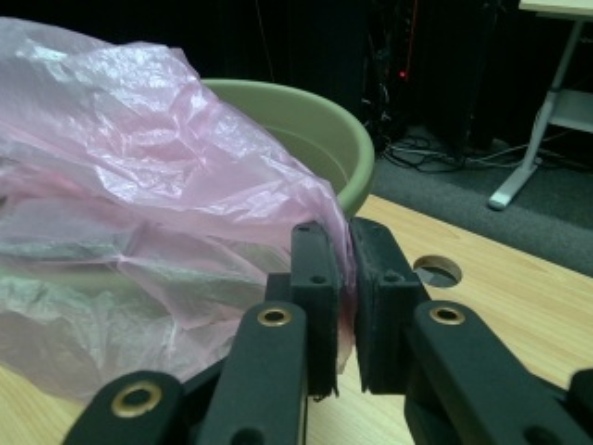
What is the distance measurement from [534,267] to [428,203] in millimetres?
1269

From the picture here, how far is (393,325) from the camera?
3.00 inches

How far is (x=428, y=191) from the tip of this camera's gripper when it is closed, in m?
1.69

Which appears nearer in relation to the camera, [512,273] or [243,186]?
[243,186]

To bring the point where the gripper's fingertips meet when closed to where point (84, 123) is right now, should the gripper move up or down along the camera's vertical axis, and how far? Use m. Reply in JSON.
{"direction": "up", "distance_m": 0.038}

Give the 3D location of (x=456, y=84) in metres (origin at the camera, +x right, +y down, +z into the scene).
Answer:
(0.653, -0.562, 1.620)

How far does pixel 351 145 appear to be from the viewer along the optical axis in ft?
0.77

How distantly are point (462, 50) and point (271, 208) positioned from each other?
1.71 meters

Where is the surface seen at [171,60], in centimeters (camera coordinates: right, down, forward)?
(-4.7, -6.1, 15.3)

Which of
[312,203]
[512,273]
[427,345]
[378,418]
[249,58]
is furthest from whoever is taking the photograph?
[249,58]

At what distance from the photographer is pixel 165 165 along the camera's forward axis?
0.12 m

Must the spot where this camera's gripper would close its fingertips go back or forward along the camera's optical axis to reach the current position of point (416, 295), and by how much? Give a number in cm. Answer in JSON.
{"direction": "back", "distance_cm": 3.7}

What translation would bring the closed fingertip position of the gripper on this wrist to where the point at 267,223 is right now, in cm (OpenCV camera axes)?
(-1.8, -0.6, -1.0)

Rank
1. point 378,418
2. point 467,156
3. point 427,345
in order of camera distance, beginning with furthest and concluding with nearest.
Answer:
point 467,156 > point 378,418 > point 427,345

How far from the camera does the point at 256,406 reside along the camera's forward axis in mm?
50

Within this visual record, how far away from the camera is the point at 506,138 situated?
189.8cm

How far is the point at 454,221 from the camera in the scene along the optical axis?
1541 mm

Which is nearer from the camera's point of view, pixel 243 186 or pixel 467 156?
pixel 243 186

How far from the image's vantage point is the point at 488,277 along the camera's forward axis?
16.00 inches

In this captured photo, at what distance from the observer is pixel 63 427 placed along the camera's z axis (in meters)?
0.29

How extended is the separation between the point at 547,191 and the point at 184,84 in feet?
6.21

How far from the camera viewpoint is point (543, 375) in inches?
12.47

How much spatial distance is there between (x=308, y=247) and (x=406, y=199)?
64.98 inches

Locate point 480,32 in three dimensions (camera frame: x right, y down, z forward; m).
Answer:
(0.654, -0.674, 1.406)

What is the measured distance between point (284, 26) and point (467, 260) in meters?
1.35

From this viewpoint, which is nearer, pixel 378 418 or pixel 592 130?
pixel 378 418

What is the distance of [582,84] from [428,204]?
77.0 centimetres
